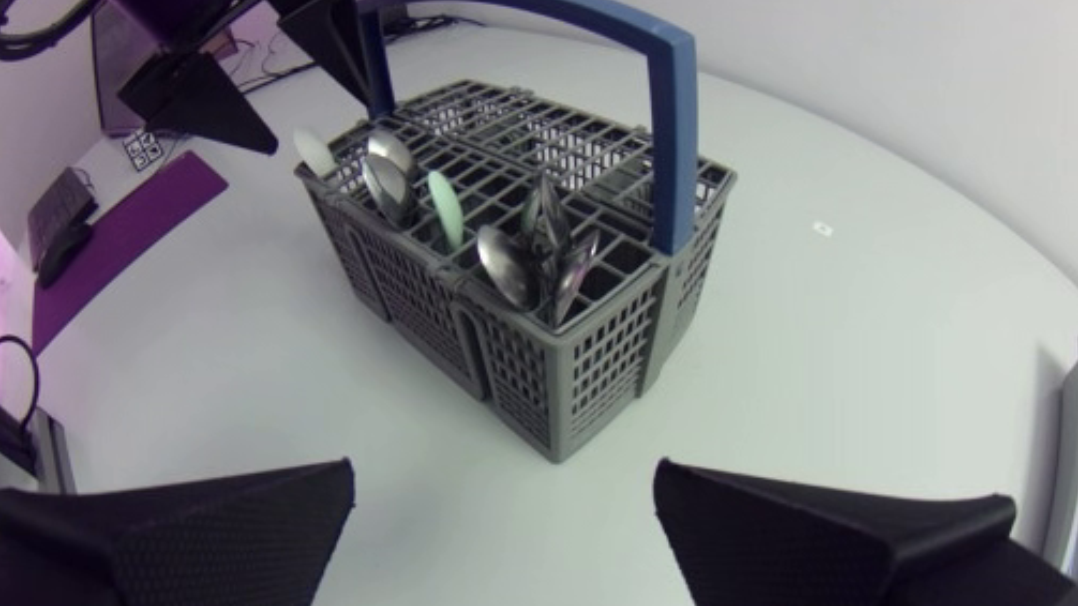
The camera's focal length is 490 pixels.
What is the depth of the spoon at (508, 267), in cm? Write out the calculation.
Real size ≈ 3.5 cm
Edges: (478, 230), (537, 303)
Size in pixels = √((537 - 478)² + (303 - 230)²) = 94 px
Distance = focal length · real size / size in pixels = 490 · 3.5 / 94 = 18.2 cm
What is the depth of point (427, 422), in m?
0.29
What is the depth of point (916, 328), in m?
0.29
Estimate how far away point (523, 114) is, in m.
0.28
